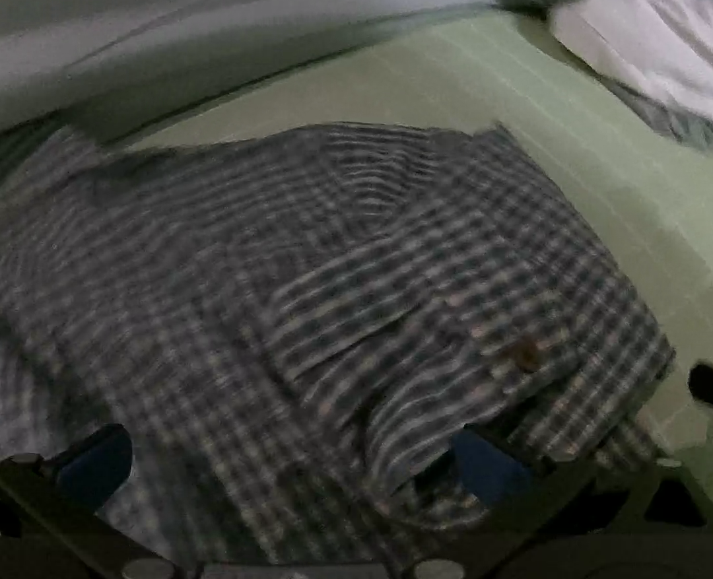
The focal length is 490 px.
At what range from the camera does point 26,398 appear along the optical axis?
0.598 feet

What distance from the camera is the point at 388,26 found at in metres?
0.39

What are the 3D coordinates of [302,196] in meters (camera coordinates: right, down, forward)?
(-0.031, -0.054, 0.281)

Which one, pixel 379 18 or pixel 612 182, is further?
pixel 379 18

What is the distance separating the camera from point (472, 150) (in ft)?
0.93

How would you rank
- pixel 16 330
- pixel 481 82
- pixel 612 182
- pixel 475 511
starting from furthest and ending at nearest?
1. pixel 481 82
2. pixel 612 182
3. pixel 16 330
4. pixel 475 511

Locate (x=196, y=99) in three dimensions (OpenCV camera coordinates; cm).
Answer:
(-12.9, -15.9, 37.0)

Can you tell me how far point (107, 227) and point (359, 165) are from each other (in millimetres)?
158

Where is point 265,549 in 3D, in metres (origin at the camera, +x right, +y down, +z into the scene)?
(-0.032, 0.100, 0.167)

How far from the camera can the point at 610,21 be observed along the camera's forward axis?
0.33 meters

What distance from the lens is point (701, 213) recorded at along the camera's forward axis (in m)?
0.26

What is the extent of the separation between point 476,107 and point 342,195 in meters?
0.14

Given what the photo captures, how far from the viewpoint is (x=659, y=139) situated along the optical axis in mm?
303

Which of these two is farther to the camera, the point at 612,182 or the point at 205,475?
the point at 612,182

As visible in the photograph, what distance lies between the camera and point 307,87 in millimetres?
368

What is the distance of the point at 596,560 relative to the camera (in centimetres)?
5.7

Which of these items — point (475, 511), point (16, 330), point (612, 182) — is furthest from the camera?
point (612, 182)

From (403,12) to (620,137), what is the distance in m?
0.21

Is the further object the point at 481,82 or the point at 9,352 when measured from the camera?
the point at 481,82

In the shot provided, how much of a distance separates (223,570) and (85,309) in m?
0.21

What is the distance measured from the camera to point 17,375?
7.52 inches
